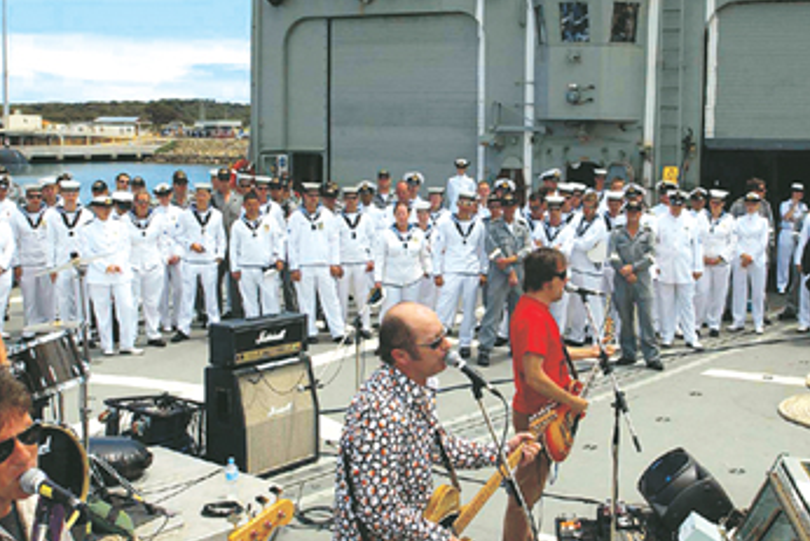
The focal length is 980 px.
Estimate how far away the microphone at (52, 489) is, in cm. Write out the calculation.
Opposite edges: (23, 472), (76, 509)
Real size across the view ≈ 15.5 cm
Size in pixels = √((76 − 23)² + (509 − 472)²) = 65 px
Depth = focal length × real size / size in pixels = 980 × 15.5 / 65 = 233.7 cm
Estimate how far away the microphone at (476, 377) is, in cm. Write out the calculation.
Opposite edges: (452, 349), (500, 399)
Real size across the view ≈ 25.9 cm
Size in pixels = √((500 − 452)² + (399 − 349)²) = 69 px
Depth = focal length × real size / size in pixels = 980 × 25.9 / 69 = 367.9 cm
